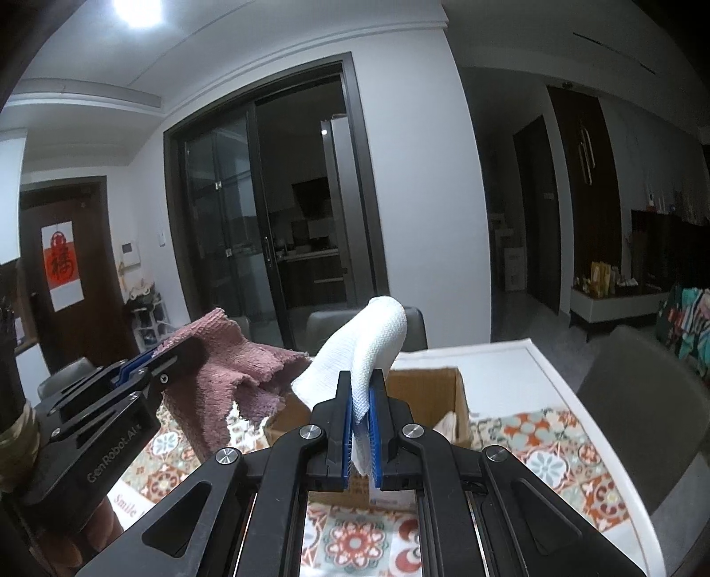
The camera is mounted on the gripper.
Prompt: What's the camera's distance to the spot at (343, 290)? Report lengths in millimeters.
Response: 3530

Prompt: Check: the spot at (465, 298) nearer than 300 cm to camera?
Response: Yes

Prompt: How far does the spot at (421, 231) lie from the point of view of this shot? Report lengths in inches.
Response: 54.7

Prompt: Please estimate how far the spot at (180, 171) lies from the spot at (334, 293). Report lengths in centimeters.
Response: 240.3

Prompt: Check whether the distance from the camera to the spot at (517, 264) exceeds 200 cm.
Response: Yes

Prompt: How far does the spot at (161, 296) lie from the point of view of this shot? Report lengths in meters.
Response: 1.868

